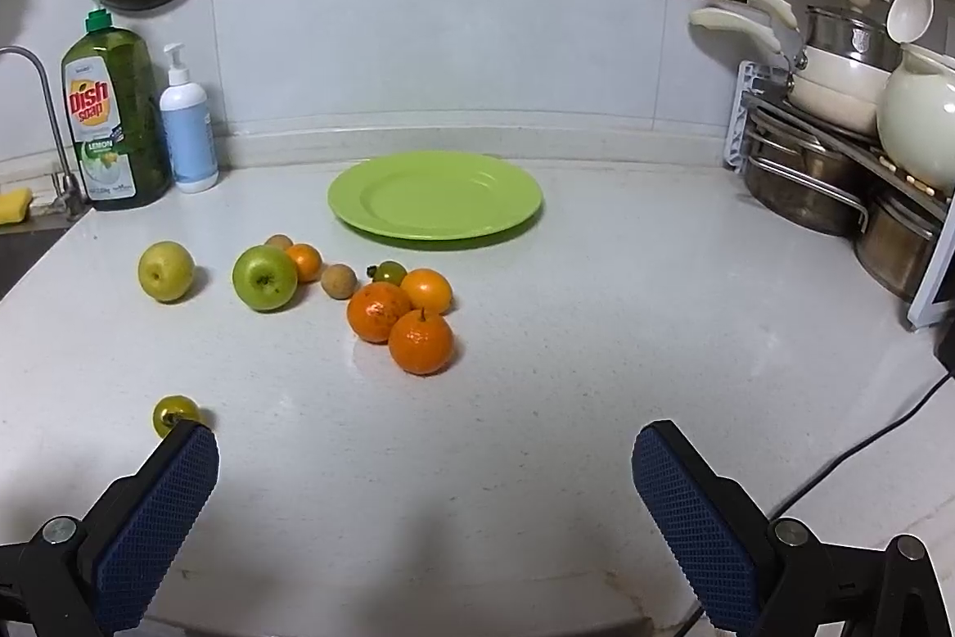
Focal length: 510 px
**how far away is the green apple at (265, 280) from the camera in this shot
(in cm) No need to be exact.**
36 cm.

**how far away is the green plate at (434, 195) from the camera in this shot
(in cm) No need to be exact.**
55 cm.

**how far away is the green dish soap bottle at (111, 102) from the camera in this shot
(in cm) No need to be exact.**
48 cm.

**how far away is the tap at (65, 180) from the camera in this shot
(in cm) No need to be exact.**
56 cm.

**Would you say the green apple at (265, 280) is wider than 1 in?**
Yes.

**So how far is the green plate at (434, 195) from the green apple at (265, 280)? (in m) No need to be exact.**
0.24 m.

